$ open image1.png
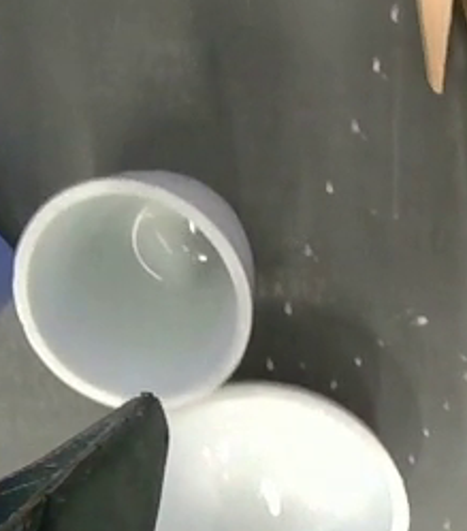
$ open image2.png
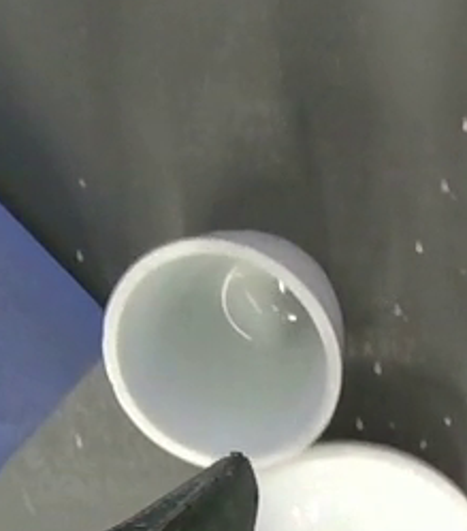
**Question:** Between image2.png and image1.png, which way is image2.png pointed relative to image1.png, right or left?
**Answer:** left

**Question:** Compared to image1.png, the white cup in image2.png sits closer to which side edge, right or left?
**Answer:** right

